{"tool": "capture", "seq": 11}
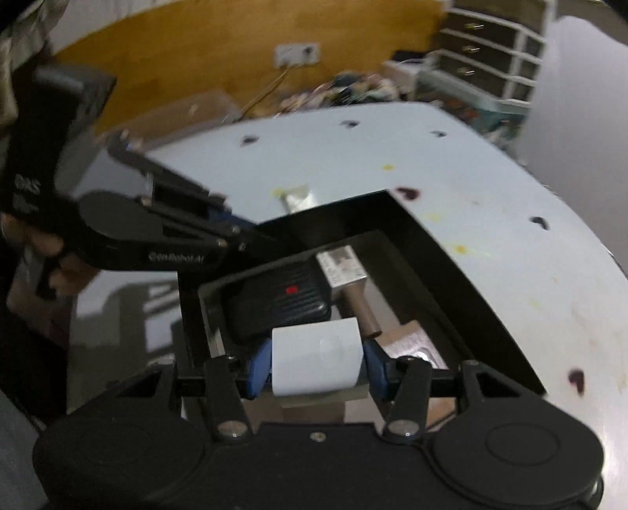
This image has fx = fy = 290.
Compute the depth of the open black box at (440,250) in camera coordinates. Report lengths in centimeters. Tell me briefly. Looks like 19.1 centimeters.
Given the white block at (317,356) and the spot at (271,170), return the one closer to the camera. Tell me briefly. The white block at (317,356) is nearer the lens.
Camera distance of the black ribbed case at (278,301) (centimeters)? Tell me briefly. Approximately 21.4 centimeters.
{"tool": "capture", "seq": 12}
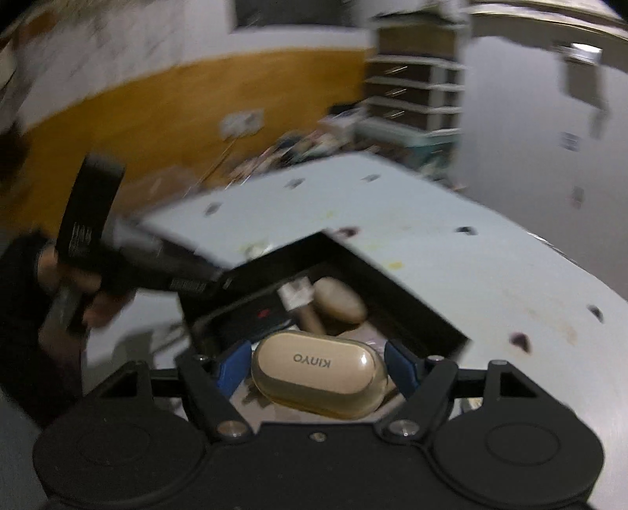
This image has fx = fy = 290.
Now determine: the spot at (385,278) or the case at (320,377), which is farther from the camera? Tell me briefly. The spot at (385,278) is further away.
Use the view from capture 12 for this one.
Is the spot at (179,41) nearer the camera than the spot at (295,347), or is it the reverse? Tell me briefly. The spot at (295,347) sits closer.
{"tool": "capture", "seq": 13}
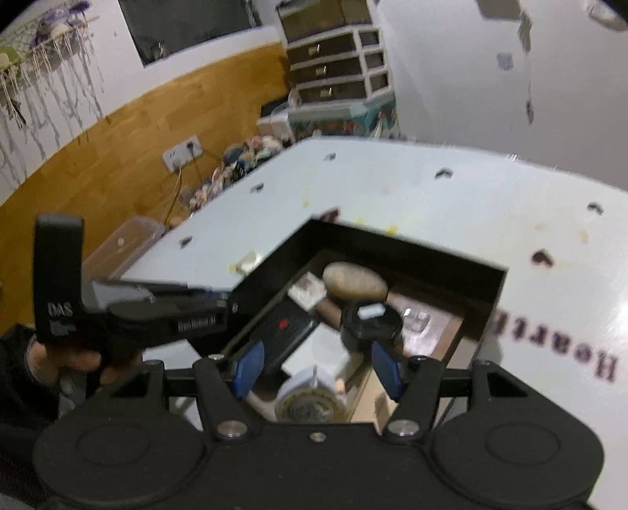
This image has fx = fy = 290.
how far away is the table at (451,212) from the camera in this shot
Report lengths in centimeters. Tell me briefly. I'd say 34.7 centimeters.
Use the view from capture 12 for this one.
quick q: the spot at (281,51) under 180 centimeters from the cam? yes
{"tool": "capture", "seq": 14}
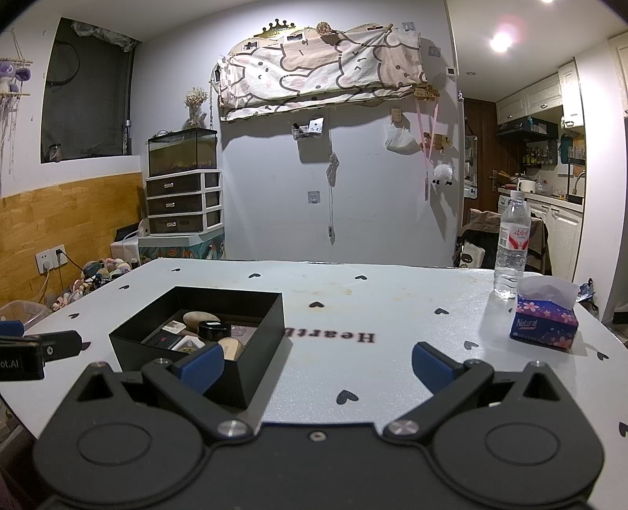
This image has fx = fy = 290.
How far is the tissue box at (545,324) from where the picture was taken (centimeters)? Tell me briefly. 34.6 centimeters from the camera.
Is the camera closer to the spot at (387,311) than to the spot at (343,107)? yes
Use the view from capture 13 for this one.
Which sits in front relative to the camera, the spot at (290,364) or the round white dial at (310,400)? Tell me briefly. The round white dial at (310,400) sits closer.
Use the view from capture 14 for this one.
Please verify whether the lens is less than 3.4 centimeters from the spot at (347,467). no
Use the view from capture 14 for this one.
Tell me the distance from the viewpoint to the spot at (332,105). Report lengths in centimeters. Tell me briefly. Roughly 111.1 centimeters.
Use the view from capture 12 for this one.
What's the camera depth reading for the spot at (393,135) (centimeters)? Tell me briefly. 94.8 centimeters from the camera.
